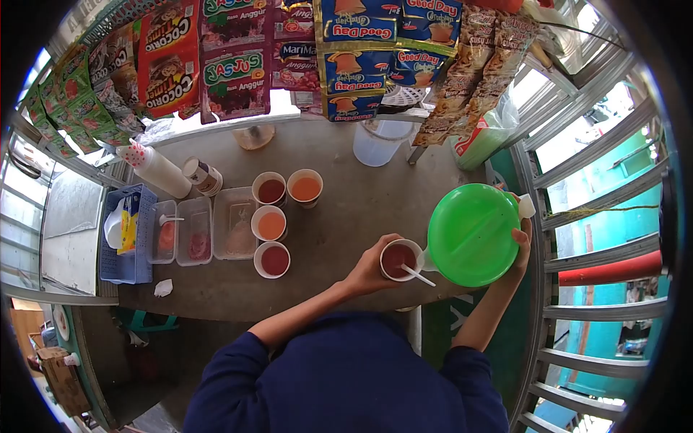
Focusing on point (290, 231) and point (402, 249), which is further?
point (290, 231)

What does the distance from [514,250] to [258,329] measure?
0.43 m

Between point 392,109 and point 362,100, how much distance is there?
8.6 cm

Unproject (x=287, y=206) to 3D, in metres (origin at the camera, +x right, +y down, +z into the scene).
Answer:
(-0.125, -0.041, 0.541)

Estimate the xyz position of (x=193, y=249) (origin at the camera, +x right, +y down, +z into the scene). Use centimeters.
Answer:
(-38.0, 7.0, 49.4)

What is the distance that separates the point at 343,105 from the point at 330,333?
35.5 cm

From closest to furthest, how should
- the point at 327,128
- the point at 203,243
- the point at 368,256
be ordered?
the point at 368,256
the point at 203,243
the point at 327,128

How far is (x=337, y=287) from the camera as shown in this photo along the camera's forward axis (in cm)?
36.8

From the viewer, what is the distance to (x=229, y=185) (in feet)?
1.82

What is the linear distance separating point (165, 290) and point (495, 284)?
0.77 metres

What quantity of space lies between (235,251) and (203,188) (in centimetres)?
18.5

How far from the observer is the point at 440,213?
0.993 ft

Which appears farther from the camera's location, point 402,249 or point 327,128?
point 327,128

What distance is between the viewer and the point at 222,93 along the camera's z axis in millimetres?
170

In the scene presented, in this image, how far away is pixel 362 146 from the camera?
0.50m

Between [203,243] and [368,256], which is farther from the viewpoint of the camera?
[203,243]

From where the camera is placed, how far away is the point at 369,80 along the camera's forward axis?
232mm

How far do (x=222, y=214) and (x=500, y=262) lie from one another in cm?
59.3

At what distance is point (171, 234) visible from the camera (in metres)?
0.49

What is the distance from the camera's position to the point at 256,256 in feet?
1.40

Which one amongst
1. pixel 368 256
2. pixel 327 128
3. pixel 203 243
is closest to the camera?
pixel 368 256

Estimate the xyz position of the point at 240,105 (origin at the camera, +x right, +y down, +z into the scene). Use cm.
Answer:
(-9.7, -11.7, 18.4)

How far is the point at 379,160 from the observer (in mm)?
538
